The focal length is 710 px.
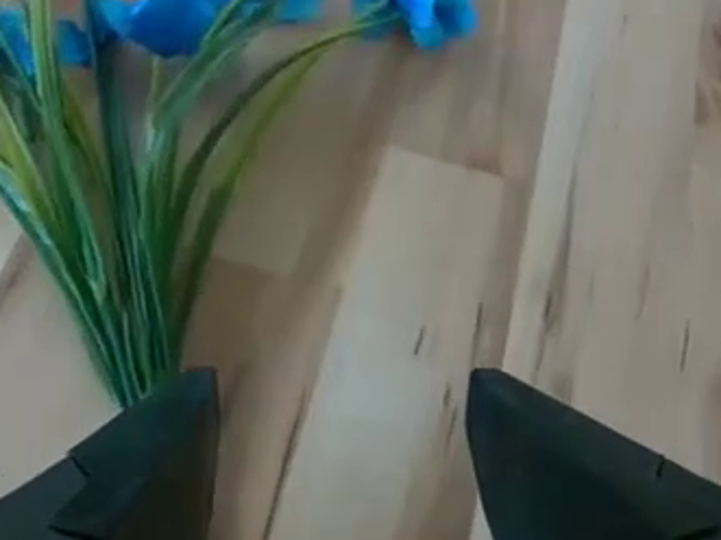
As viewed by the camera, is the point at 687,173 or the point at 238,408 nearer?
the point at 238,408

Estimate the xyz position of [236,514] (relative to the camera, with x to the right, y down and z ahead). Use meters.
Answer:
(-0.029, 0.057, 0.159)

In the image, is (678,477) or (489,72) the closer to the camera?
(678,477)

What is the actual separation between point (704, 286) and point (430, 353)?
8.0 centimetres

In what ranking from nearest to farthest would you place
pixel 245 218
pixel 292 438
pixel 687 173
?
pixel 292 438
pixel 245 218
pixel 687 173

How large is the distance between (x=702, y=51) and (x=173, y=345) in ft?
0.639

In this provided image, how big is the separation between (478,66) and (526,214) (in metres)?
0.054

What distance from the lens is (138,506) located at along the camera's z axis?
0.204 feet

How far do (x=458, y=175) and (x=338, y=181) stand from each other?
0.115ft

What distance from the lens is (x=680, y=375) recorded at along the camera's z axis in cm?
18.9

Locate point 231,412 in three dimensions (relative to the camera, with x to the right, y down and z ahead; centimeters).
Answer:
(-3.2, 3.5, 17.0)

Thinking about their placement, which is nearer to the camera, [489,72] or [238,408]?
[238,408]

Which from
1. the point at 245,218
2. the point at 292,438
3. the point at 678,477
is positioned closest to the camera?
the point at 678,477

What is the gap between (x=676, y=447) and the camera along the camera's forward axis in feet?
0.592

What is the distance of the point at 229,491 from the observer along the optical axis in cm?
16.1

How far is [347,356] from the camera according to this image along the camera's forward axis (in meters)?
0.180

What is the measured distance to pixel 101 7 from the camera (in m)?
0.185

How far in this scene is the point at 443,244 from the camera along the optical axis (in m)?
0.198

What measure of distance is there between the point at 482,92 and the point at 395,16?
0.117 ft

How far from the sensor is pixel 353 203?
7.87 inches

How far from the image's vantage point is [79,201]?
0.170 metres

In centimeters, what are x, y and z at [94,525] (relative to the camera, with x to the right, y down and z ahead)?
(-2.3, 2.2, 5.8)
